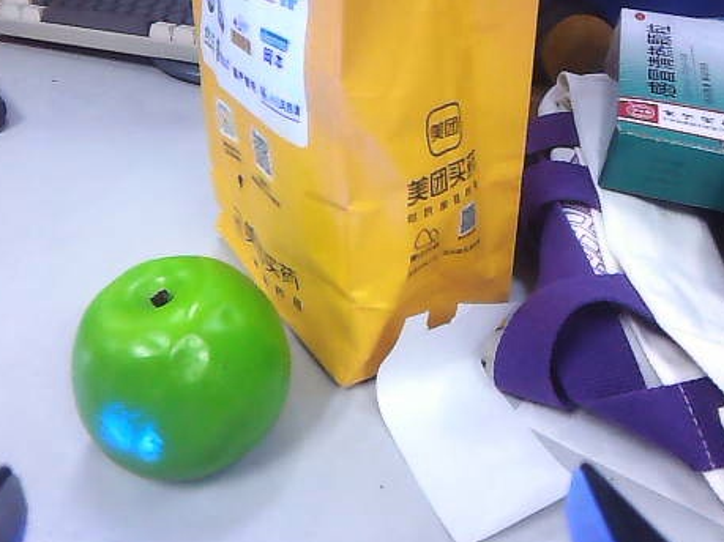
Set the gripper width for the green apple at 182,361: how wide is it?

around 8 centimeters

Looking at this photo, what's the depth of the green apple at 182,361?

around 25 centimeters

